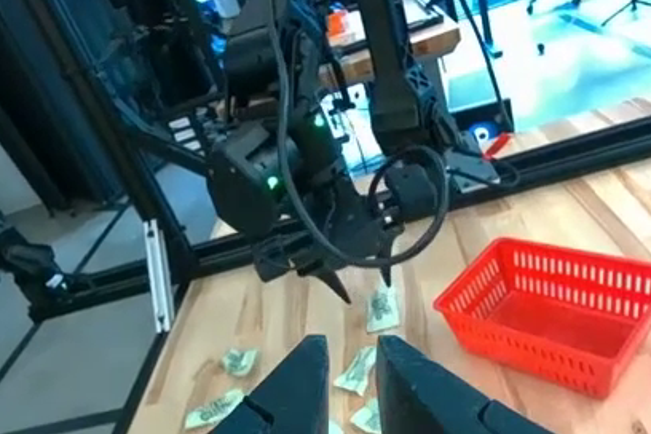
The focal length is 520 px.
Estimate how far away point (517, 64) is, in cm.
363.2
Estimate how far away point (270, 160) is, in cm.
39.7
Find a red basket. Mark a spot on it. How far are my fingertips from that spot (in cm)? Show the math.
Where the fingertips would meet: at (363, 363), depth ≈ 10.9 cm
Red basket: at (548, 307), depth ≈ 47.5 cm
Ahead = object depth - fingertip depth = 47.5 - 10.9 = 36.6 cm
Right of the fingertips ≈ 20.5 cm
Down from the fingertips ≈ 1.1 cm
Straight-line distance = √(ahead² + right² + down²) = √(36.6² + 20.5² + 1.1²) = 42.0 cm
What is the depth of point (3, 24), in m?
3.306
